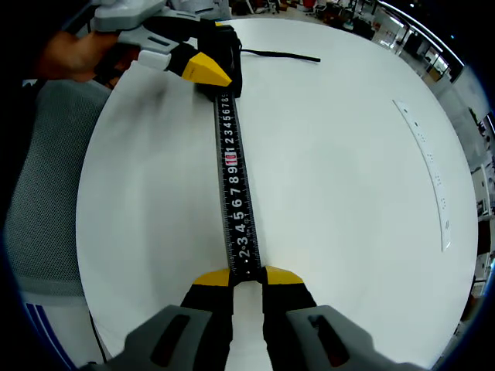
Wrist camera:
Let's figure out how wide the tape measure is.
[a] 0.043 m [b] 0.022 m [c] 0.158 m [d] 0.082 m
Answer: [b] 0.022 m
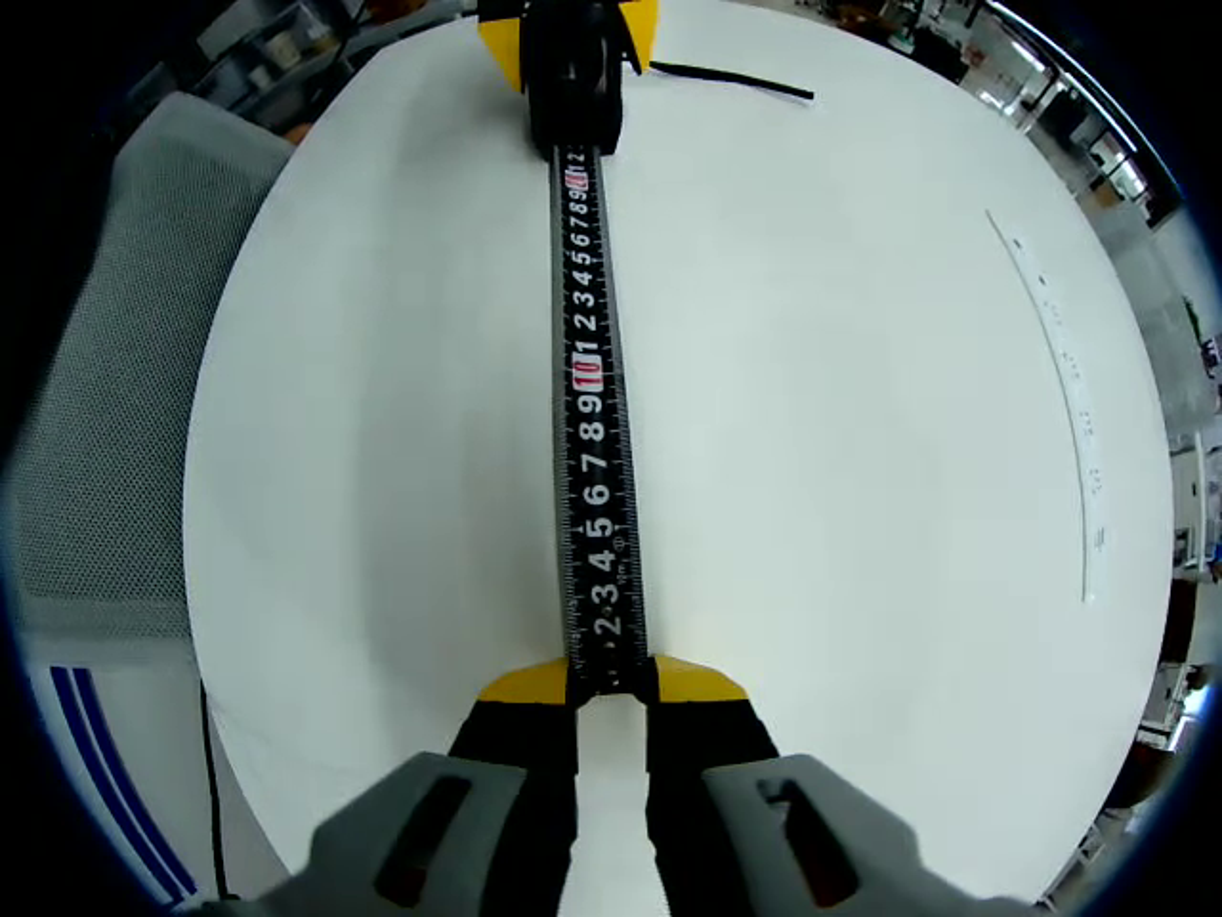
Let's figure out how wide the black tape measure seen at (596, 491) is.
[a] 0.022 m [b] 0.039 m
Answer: [a] 0.022 m
